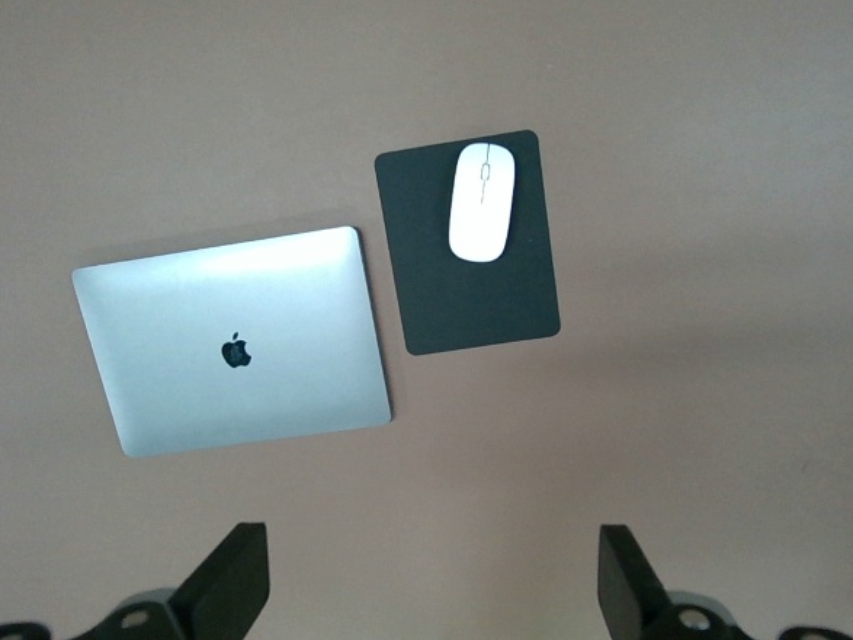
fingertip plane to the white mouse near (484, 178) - 40 centimetres
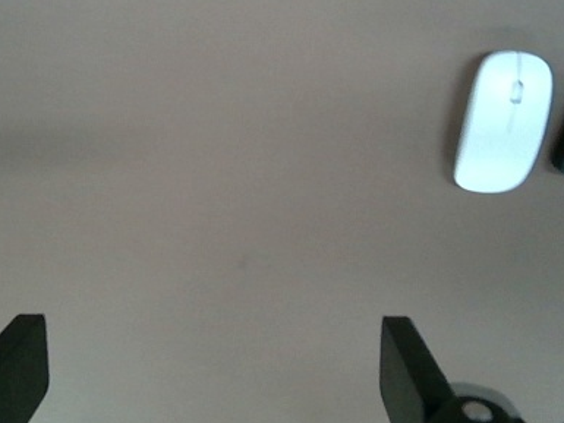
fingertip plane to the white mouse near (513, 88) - 25 centimetres
